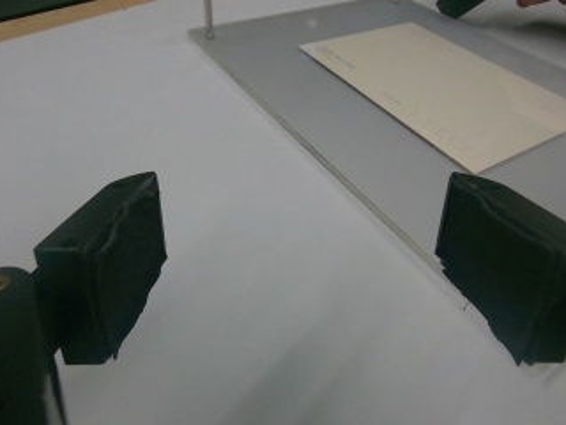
the depth at the spot at pixel x=57, y=319? [inches] -> 2.8in
Quick sanity check: the plate at x=363, y=151 more than 18in out from the camera? Reply YES or NO. -> NO
is the spot at pixel x=538, y=312 more distant from the lens than the spot at pixel x=280, y=346
Reply YES or NO. -> NO
Can you tell if the spot at pixel x=52, y=277 is more than 1.2in away from the camera? Reply YES or NO. -> YES
